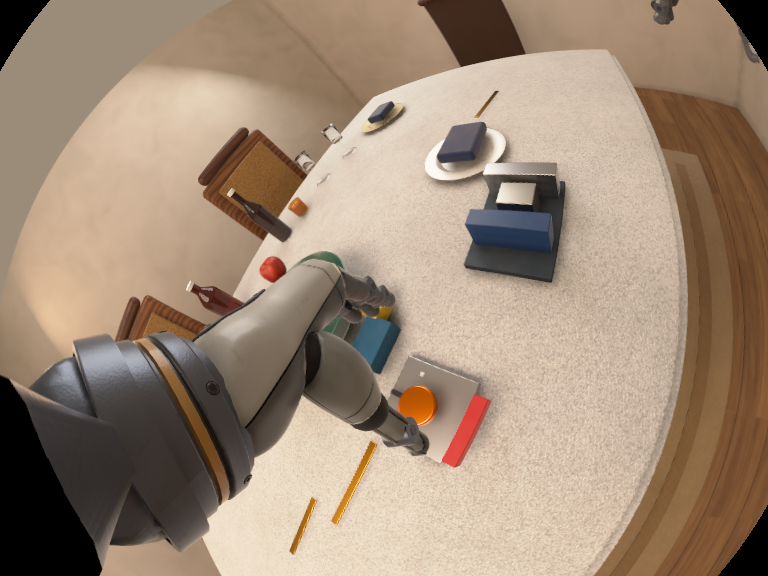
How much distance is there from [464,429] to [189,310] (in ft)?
8.872

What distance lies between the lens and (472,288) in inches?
19.59

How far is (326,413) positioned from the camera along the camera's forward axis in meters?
0.549

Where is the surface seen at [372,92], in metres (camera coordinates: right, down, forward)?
(-0.150, -2.559, 2.825)

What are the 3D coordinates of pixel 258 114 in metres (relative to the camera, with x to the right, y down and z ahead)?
(-1.339, -1.851, 2.195)

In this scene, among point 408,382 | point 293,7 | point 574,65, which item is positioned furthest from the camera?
point 293,7

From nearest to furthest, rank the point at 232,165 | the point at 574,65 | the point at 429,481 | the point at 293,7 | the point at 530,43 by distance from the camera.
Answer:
the point at 429,481
the point at 574,65
the point at 232,165
the point at 530,43
the point at 293,7

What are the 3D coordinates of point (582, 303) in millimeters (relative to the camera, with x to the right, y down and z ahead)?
(332, 26, 358)

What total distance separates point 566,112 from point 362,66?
301.1cm

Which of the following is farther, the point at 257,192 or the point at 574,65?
the point at 257,192

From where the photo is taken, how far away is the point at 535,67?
0.739 metres

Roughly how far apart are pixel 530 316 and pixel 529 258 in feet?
0.357

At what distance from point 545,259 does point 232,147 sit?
1656 mm

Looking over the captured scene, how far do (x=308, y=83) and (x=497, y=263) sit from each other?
132.35 inches

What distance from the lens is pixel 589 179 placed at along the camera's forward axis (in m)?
0.433

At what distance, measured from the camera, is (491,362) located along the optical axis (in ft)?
1.347

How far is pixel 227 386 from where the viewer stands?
0.201 ft

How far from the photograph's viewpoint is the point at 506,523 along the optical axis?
10.18 inches

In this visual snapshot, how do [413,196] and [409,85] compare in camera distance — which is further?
[409,85]

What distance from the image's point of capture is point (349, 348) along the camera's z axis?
0.344 feet

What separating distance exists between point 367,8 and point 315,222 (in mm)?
2700

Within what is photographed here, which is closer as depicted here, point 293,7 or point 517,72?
point 517,72

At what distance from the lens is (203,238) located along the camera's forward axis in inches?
83.55
